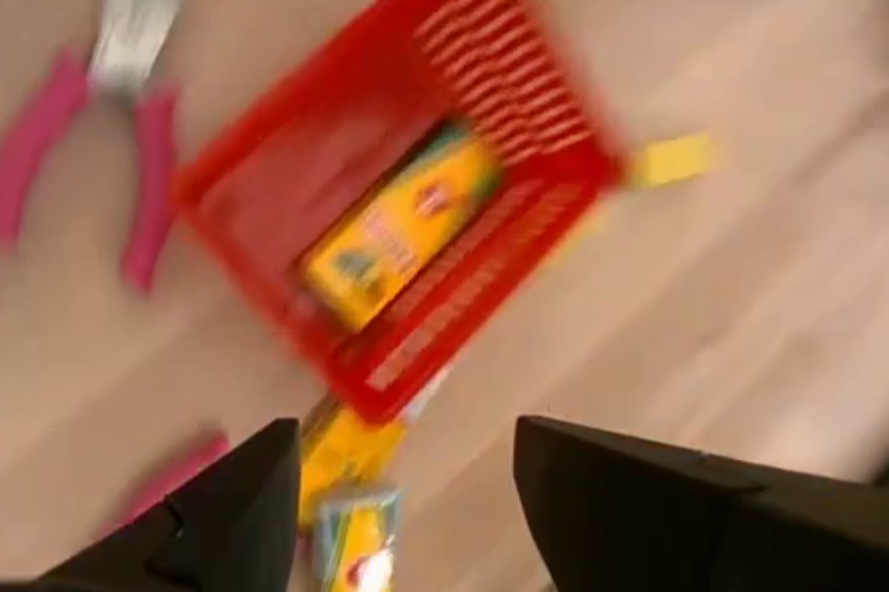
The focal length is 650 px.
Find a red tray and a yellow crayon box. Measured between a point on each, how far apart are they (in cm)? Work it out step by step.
Red tray: pixel (444, 57), depth ~ 26.5 cm
Yellow crayon box: pixel (372, 253), depth ~ 26.4 cm
Offset across the image ~ 8.5 cm
Depth offset = 26.5 - 26.4 = 0.1 cm
Total distance = sqrt(offset across the image**2 + depth offset**2) = sqrt(8.5**2 + 0.1**2) = 8.5 cm
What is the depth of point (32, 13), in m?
0.22
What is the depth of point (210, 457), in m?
0.27
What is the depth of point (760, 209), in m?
0.38
